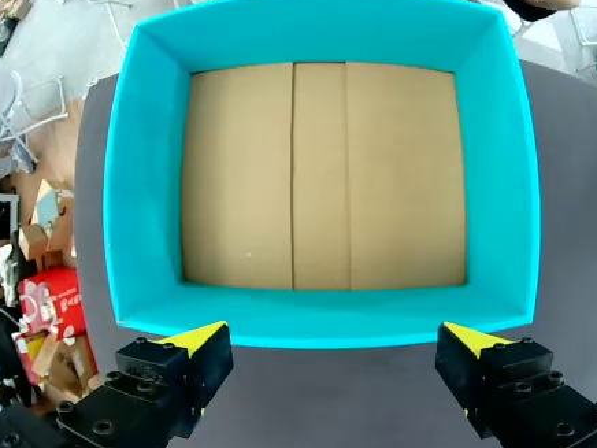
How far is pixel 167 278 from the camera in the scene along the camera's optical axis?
1.040 feet

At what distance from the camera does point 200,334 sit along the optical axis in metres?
0.097

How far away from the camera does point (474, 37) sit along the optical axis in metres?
0.220

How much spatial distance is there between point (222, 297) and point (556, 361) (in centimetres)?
52.9

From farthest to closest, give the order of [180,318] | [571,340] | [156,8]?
[156,8] → [571,340] → [180,318]

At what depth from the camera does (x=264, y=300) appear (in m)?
0.299

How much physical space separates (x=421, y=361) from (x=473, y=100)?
334 mm

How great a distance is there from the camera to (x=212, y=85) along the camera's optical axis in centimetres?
34.3

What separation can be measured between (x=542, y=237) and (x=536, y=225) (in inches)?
7.66

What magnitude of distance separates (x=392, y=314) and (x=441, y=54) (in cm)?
29.9

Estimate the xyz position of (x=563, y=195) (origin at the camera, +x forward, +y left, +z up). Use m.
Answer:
(0.293, -0.387, 0.041)

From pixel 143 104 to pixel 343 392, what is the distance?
42.2 cm

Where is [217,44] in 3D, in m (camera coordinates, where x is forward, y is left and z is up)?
(0.280, 0.101, 0.205)

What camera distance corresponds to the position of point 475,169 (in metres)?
0.282

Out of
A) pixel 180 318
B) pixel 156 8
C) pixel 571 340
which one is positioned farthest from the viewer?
pixel 156 8

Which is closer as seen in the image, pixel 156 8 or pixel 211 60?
pixel 211 60

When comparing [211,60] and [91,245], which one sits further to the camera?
[91,245]

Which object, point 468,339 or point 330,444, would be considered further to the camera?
point 330,444

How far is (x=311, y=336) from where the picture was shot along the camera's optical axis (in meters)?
0.207

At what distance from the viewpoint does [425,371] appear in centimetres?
32.6

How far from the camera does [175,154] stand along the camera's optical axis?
13.28 inches

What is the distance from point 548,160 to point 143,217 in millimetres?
528

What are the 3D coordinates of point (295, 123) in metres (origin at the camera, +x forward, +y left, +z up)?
(0.332, 0.006, 0.119)
